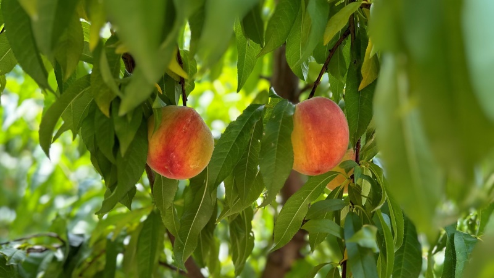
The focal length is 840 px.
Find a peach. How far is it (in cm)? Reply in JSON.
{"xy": [318, 136], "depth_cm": 80.5}
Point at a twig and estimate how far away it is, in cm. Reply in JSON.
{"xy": [327, 61], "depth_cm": 84.7}
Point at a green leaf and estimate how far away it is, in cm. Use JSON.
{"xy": [406, 150], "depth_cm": 46.8}
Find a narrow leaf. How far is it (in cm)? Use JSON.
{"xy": [276, 149], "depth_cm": 72.1}
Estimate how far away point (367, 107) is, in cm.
79.6
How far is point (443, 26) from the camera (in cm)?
46.1
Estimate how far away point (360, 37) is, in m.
0.82
